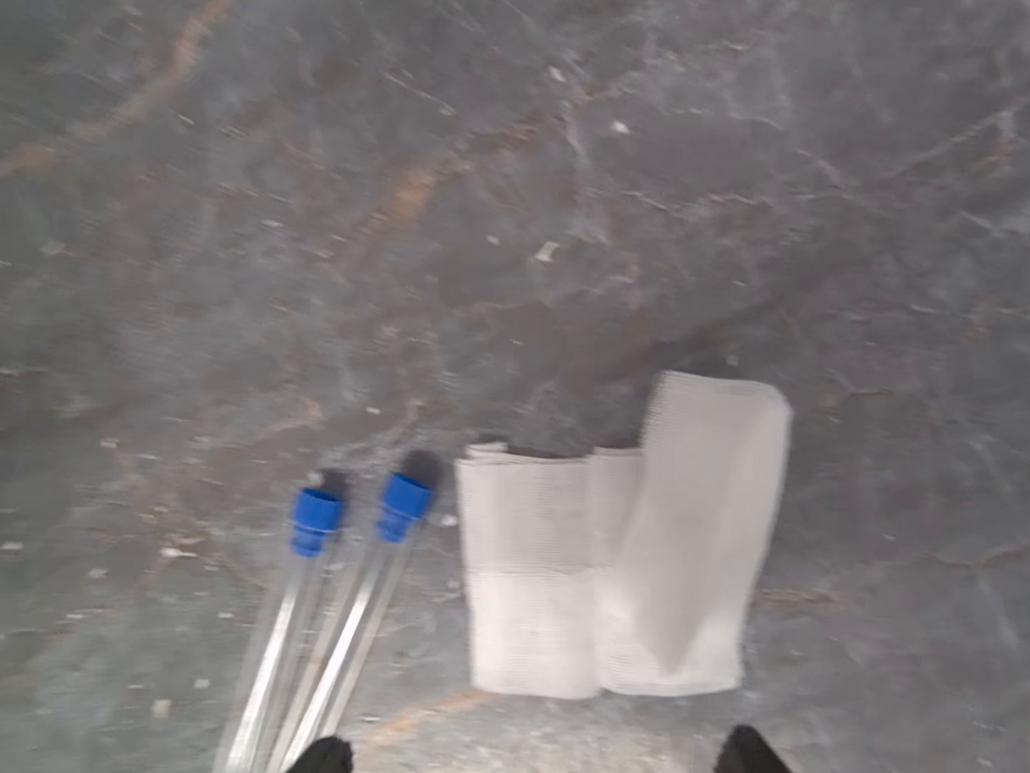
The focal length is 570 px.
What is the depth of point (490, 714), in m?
0.20
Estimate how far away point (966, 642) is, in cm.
17.9
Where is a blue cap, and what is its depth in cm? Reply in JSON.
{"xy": [407, 496], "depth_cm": 20.0}
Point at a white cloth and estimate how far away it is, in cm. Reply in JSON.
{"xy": [610, 545], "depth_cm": 19.4}
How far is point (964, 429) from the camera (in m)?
0.18
